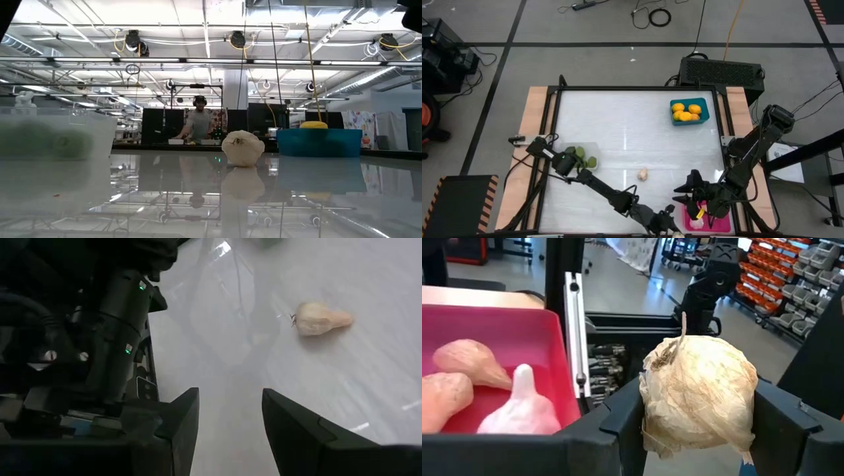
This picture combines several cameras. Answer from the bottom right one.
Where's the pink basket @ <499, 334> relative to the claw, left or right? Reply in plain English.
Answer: To line up with the pink basket @ <499, 334>, the gripper must shift left.
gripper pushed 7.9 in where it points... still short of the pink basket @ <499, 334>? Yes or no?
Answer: no
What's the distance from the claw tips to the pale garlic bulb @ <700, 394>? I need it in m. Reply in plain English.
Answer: From the end effector fingertips to the pale garlic bulb @ <700, 394> it is 0.030 m.
